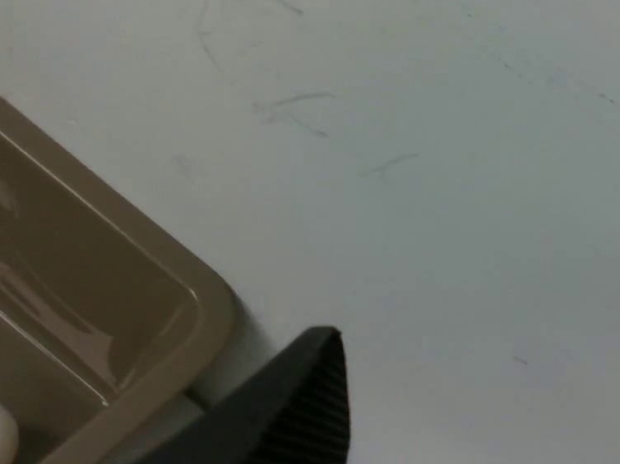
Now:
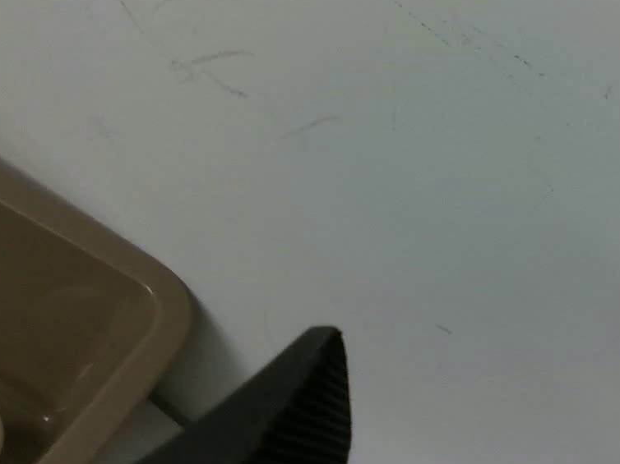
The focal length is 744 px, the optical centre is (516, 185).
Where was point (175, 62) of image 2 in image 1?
[257, 104]
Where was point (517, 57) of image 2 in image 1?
[602, 97]
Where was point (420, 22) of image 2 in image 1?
[503, 64]
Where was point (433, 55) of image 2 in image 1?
[516, 96]
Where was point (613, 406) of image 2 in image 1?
out of view
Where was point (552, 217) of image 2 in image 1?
out of view
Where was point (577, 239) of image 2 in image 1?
out of view
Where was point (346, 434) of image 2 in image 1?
on the gripper
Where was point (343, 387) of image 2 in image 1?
on the gripper
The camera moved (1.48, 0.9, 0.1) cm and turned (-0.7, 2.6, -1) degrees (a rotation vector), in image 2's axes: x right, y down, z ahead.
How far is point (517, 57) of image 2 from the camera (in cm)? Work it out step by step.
Match in image 1: (602, 97)
Lens distortion: small
Corrected for the turn = (602, 97) rotated by (0.7, -2.6, 1) degrees = (570, 89)
Shift in x = 570 - 517 = 53 px
Pixels from centre = 570 - 516 = 54 px
Depth = (focal length * move right - pixels from centre * move ahead) / shift = (744 * 1.48 - 54 * 0.1) / 53 = (1101.12 - 5.4) / 53 = 1095.72 / 53 = 20.7 cm
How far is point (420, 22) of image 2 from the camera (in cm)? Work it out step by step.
Match in image 1: (503, 64)
Lens distortion: small
Corrected for the turn = (503, 64) rotated by (0.7, -2.6, 1) degrees = (471, 54)
Shift in x = 471 - 420 = 51 px
Pixels from centre = 471 - 516 = -45 px
Depth = (focal length * move right - pixels from centre * move ahead) / shift = (744 * 1.48 - (-45) * 0.1) / 51 = (1101.12 - (-4.5)) / 51 = 1105.62 / 51 = 21.7 cm
